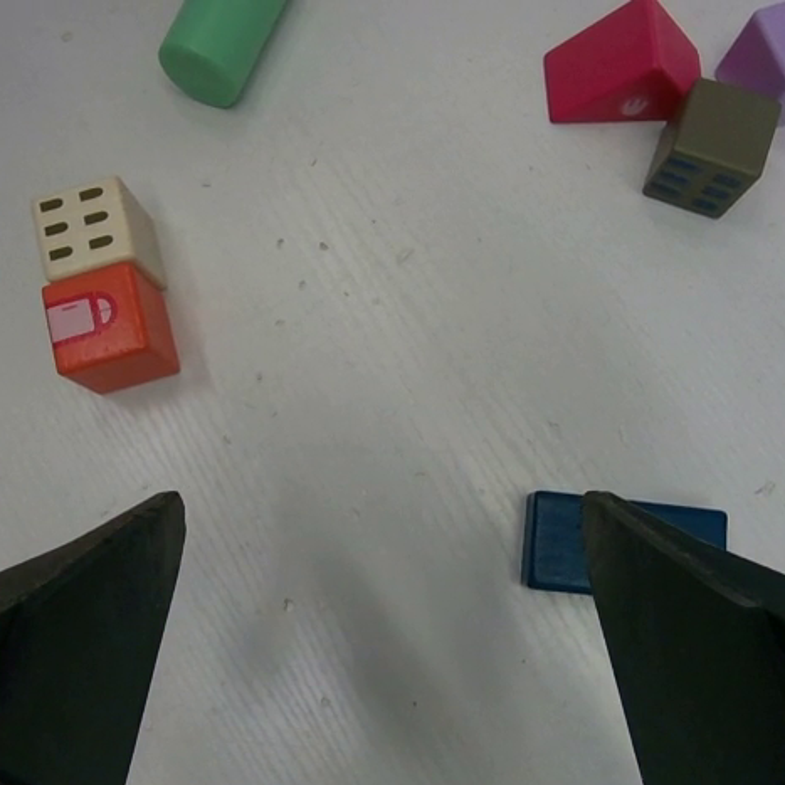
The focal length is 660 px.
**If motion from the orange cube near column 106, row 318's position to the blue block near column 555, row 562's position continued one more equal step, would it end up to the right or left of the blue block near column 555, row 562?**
Right.

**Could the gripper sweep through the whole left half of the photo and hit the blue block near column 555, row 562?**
No.

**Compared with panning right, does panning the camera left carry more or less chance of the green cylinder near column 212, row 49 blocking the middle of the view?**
More.

